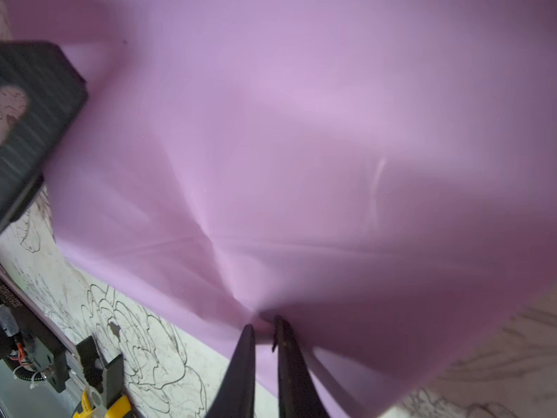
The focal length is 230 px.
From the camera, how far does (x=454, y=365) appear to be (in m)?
0.076

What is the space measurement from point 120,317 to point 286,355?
0.475ft

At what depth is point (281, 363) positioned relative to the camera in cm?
7.4

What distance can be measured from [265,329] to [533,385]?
0.080 meters

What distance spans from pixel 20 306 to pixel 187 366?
0.823 feet

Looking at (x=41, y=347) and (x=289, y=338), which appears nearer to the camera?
(x=289, y=338)

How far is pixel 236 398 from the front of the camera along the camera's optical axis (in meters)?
0.061

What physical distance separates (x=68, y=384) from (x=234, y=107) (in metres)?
0.347

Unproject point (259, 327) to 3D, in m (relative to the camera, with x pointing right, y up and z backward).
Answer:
(-0.009, -0.047, -0.099)

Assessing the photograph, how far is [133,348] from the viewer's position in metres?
0.166

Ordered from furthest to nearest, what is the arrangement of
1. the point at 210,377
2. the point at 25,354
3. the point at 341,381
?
the point at 25,354 → the point at 210,377 → the point at 341,381

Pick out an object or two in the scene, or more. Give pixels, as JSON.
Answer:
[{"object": "paper", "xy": [298, 127]}]

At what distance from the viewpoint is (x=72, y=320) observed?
20.3 centimetres

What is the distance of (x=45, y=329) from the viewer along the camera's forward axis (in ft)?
0.763

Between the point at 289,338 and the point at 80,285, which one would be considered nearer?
the point at 289,338

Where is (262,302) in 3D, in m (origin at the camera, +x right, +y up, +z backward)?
(-0.007, -0.035, -0.094)

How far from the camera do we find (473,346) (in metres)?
0.072

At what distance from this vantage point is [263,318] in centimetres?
9.7
